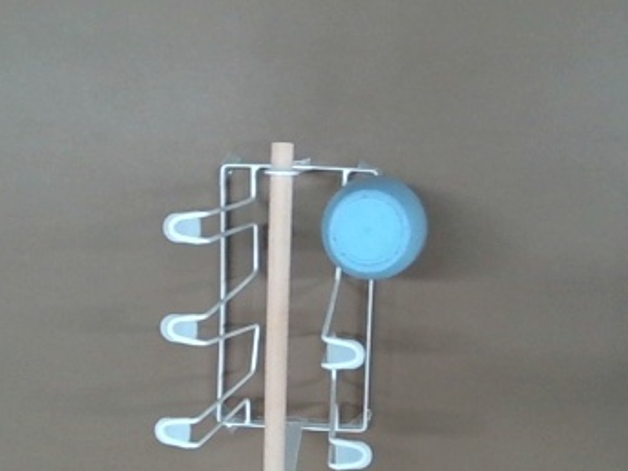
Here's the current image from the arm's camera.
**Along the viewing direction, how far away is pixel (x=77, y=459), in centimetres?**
64.1 cm

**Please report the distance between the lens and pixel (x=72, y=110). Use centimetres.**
61.1 cm

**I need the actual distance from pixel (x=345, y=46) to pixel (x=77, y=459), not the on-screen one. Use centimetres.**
44.0 cm

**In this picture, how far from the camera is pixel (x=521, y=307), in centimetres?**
60.4 cm

